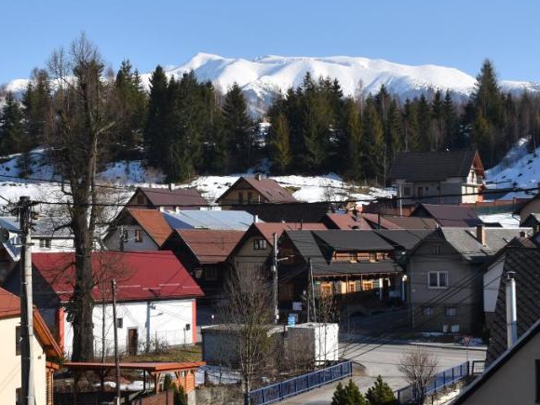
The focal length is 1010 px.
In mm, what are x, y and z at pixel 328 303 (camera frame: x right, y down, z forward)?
(3297, 5783, 58058)

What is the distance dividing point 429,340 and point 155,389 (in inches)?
880

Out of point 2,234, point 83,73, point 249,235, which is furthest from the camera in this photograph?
point 249,235

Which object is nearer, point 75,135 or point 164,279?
point 75,135

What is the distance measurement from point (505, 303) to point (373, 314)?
133ft

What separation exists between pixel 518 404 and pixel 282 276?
4485cm

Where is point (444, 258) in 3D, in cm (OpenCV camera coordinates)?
(1016, 324, 5959)

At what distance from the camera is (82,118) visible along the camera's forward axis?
41014 millimetres

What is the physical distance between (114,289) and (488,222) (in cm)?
4314

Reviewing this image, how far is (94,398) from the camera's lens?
130 feet

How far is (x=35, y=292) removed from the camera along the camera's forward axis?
51.6 meters

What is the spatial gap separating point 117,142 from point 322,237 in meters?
23.8

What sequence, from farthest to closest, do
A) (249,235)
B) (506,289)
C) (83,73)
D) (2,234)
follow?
(249,235) → (2,234) → (83,73) → (506,289)

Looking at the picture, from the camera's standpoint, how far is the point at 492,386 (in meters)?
20.7

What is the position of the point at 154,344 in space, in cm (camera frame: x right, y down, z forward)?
(-610, 743, 5302)

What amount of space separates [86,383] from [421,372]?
528 inches

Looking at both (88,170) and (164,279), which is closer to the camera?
(88,170)

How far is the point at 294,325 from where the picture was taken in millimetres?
47116

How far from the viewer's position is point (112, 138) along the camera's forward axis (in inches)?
1712

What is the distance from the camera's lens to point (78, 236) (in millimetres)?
40397

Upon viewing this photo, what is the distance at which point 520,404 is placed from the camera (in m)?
20.5

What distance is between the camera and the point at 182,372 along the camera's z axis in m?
40.9
